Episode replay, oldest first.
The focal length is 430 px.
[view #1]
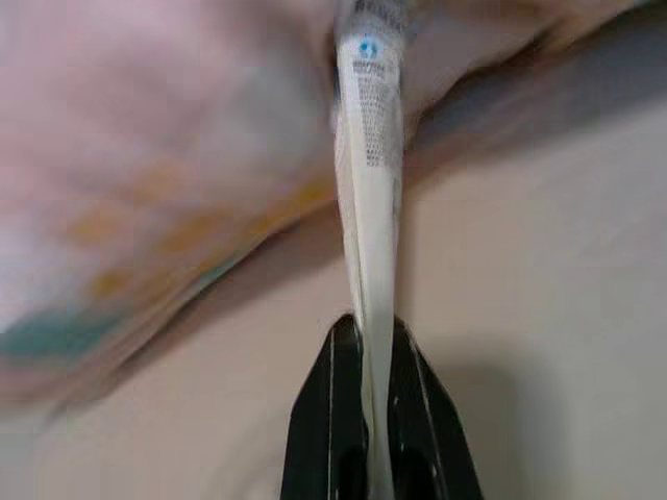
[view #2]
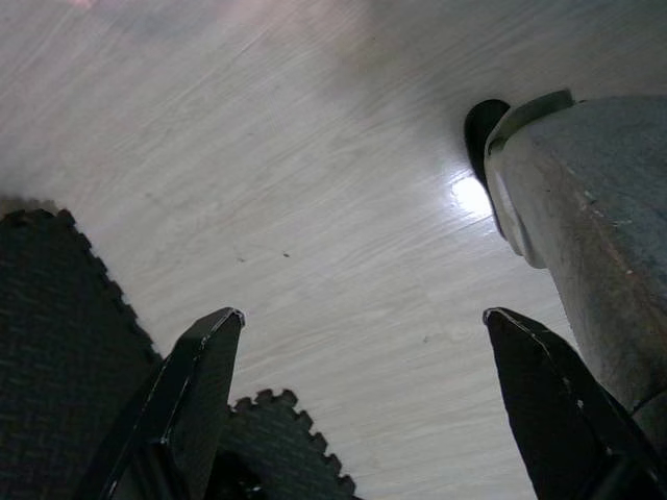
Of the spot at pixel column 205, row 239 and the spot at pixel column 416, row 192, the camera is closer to the spot at pixel column 416, row 192.
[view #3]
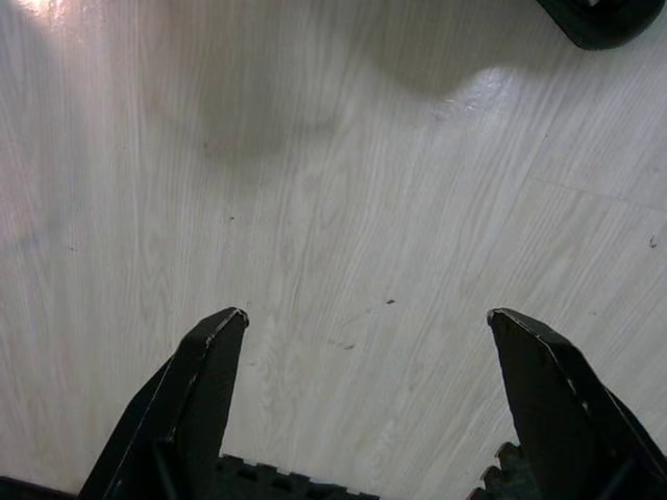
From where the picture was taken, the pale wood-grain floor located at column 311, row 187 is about 40 cm away.
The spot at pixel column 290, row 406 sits 56 cm from the camera.
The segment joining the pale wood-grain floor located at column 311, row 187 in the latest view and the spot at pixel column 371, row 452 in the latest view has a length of 38 cm.
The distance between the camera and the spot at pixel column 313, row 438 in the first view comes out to 7 cm.
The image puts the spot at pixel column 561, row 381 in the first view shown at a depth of 13 cm.
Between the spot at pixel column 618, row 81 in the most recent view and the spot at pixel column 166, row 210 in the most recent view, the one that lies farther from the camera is the spot at pixel column 166, row 210 in the most recent view.
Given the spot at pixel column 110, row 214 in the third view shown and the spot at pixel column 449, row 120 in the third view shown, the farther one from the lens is the spot at pixel column 110, row 214 in the third view shown.
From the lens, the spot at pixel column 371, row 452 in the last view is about 57 cm away.
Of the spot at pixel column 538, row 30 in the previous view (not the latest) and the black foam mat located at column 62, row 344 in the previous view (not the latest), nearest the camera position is the spot at pixel column 538, row 30 in the previous view (not the latest).
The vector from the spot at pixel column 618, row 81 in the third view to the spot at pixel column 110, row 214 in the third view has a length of 48 cm.
